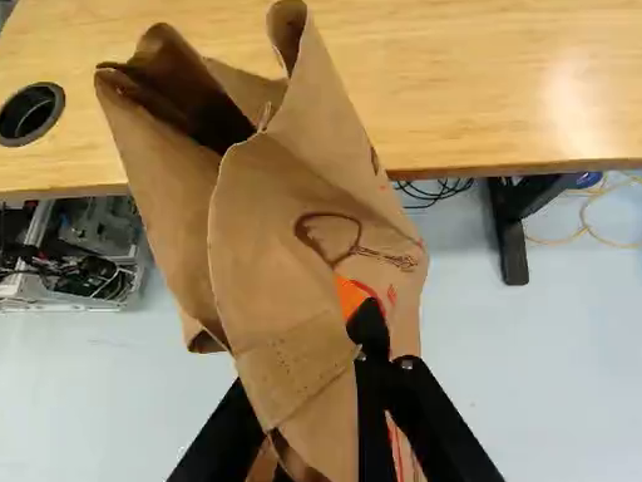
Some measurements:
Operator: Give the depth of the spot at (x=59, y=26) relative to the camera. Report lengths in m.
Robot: 0.412 m
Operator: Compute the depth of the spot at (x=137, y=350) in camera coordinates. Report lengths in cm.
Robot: 97.9 cm
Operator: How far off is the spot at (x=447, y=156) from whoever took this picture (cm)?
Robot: 27.8 cm
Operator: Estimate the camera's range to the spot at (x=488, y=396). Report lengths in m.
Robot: 0.815 m
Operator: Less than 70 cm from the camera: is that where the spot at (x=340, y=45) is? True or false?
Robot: True
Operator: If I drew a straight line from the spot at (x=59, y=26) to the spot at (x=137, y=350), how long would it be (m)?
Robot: 0.882 m
